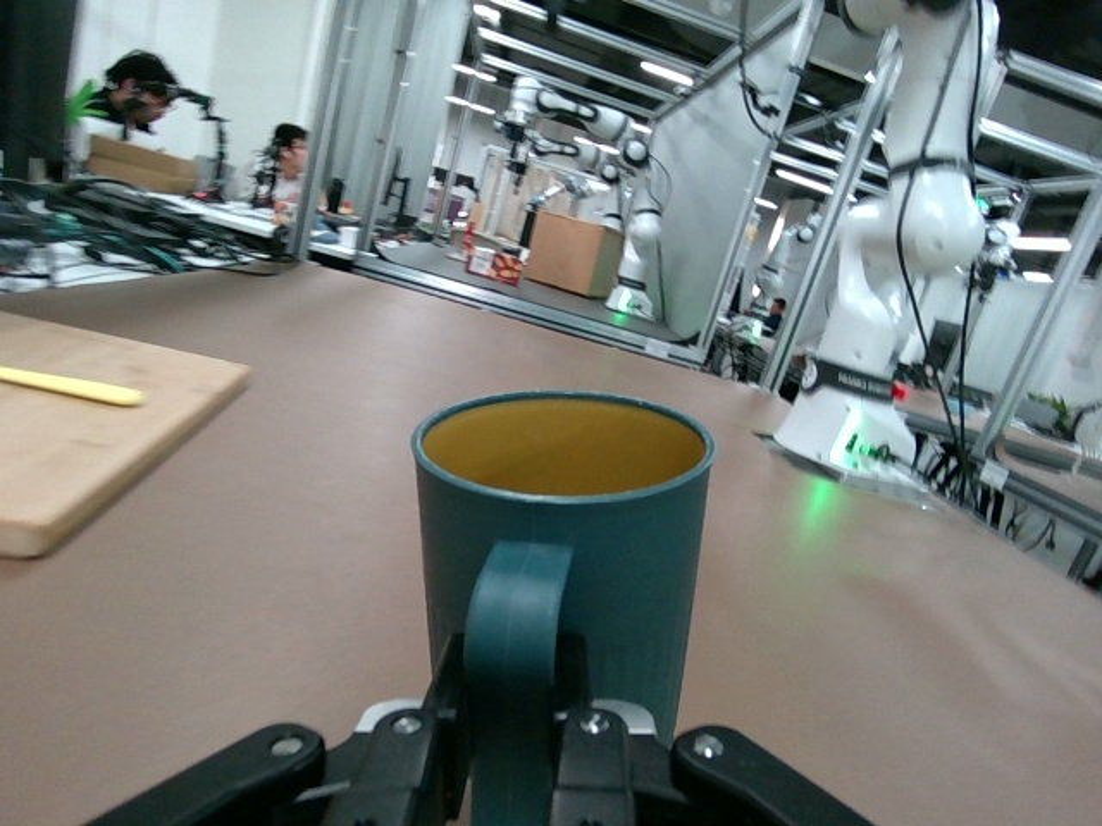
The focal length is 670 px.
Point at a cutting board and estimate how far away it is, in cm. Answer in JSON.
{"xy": [71, 451], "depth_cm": 36.5}
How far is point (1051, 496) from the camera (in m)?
1.508
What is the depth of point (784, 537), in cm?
62.1
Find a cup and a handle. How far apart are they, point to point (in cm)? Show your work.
Cup: at (598, 575), depth ≈ 14.5 cm
Handle: at (522, 580), depth ≈ 13.2 cm
Gap in the image plane ≈ 1.6 cm
Depth gap = 14.5 - 13.2 = 1.3 cm
Distance = √(gap in the image plane² + depth gap²) = √(1.6² + 1.3²) = 2.1 cm
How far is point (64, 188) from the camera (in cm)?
103.4
